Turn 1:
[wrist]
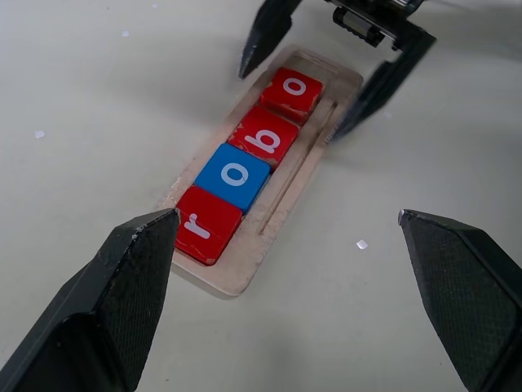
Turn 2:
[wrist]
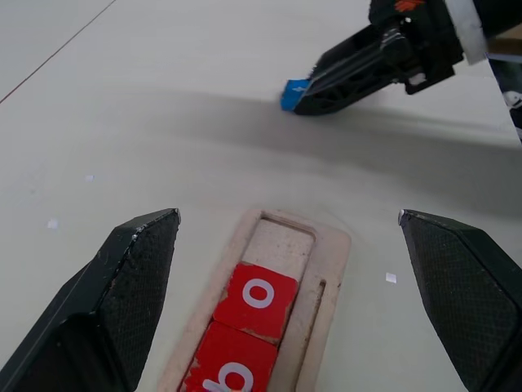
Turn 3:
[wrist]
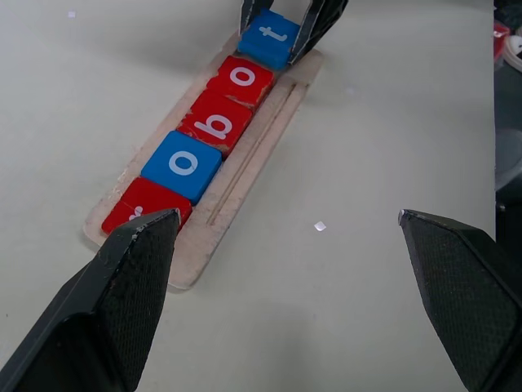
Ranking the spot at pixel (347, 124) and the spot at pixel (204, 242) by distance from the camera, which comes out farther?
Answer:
The spot at pixel (347, 124)
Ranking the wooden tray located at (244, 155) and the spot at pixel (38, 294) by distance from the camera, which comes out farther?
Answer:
The wooden tray located at (244, 155)
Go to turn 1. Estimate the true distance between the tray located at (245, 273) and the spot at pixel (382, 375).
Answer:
8 cm
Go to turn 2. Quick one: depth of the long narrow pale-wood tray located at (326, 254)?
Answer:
17 cm
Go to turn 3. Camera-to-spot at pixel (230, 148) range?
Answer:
17 cm
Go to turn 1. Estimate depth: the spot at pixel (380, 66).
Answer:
18 cm
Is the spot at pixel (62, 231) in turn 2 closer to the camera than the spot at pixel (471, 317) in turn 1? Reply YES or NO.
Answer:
NO
